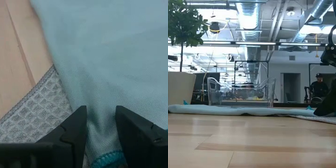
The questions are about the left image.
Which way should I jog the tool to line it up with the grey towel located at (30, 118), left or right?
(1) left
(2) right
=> 1
